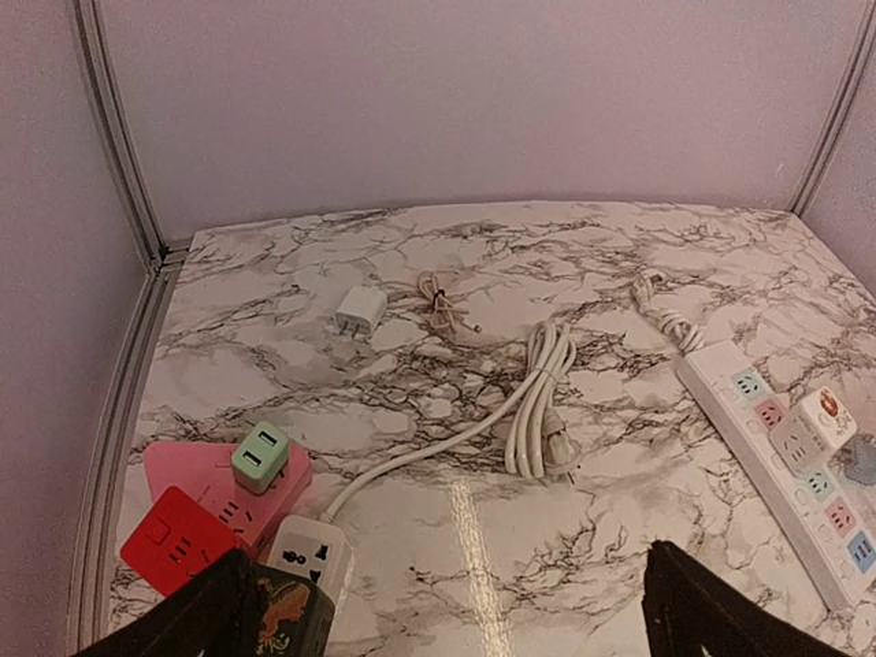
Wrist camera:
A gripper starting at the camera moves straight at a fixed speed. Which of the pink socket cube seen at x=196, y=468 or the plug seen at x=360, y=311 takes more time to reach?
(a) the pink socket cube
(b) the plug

b

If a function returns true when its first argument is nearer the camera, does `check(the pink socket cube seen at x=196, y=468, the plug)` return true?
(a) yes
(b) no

a

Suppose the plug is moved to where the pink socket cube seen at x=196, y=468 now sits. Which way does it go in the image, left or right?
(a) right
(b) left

b

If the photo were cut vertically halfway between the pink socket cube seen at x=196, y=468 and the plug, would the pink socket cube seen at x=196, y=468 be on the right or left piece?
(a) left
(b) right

a

